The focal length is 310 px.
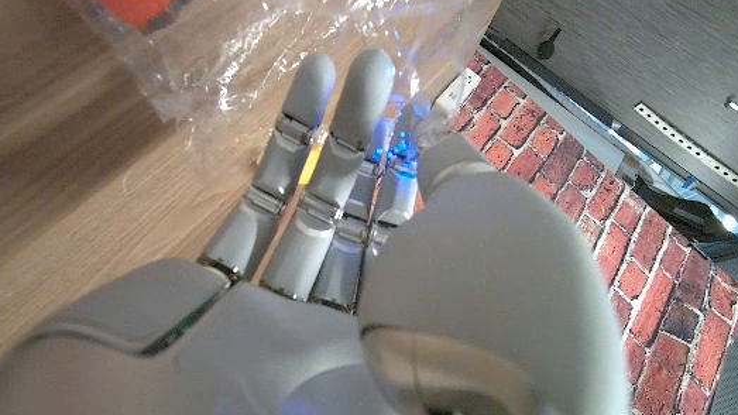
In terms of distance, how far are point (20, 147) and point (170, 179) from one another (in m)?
0.08

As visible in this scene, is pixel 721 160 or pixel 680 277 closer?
pixel 680 277

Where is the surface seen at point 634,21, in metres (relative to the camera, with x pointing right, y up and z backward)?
(1.187, 0.763, -1.520)

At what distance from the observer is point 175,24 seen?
154mm

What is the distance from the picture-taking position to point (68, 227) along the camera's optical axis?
0.17 m

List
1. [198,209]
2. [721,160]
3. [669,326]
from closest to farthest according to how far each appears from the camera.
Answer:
[198,209] < [669,326] < [721,160]

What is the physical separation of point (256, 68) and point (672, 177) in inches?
89.98

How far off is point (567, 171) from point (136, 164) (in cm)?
93.5

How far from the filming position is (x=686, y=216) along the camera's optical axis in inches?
70.97

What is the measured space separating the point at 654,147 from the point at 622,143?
13.2 centimetres

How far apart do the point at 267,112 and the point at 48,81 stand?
0.14 m

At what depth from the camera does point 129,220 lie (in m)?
0.20

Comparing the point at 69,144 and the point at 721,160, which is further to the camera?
the point at 721,160

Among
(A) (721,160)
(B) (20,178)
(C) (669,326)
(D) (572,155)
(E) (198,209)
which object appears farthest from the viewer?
(A) (721,160)

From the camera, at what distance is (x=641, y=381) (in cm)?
66.0

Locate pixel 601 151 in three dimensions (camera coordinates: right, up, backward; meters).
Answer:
(1.298, 0.281, -1.838)

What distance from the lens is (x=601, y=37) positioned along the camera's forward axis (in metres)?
1.64

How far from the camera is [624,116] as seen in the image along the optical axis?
177.0cm

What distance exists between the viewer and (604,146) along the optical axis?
1.86 m

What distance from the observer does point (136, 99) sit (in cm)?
15.8

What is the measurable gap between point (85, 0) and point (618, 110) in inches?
87.57

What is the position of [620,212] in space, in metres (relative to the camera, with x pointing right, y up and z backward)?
(0.639, -0.015, -0.831)

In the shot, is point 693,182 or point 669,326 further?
point 693,182
